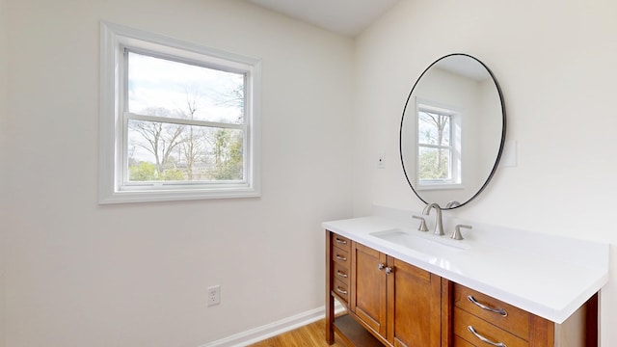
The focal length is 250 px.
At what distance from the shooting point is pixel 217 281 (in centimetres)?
170

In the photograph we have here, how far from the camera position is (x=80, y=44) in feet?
4.42

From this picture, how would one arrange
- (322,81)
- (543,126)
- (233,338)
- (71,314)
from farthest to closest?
(322,81)
(233,338)
(71,314)
(543,126)

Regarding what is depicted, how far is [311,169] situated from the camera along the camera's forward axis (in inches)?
80.9

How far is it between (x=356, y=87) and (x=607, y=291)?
6.38 ft

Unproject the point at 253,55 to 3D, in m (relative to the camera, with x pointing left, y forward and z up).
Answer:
(0.40, 1.81, 0.86)

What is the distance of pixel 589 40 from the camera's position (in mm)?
1000

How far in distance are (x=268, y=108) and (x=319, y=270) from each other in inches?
54.9

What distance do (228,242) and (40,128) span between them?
1178mm

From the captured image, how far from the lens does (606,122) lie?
96 centimetres

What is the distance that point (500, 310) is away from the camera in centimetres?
85

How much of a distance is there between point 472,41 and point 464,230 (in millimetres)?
1065

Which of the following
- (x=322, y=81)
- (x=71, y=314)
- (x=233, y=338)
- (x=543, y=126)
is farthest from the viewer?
(x=322, y=81)

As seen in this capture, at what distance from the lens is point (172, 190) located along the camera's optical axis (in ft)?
5.19

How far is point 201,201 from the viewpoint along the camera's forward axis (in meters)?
1.65

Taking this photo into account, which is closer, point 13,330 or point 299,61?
point 13,330

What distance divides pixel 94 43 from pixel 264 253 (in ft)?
5.38

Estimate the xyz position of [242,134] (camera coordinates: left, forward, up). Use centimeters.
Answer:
(50, 188, 30)

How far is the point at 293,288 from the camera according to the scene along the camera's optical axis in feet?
6.51

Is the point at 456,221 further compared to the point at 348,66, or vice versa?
the point at 348,66

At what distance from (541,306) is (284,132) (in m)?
1.64

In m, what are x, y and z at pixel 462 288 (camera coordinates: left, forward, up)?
(-0.60, 0.96, -0.45)

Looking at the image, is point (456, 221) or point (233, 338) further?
point (233, 338)
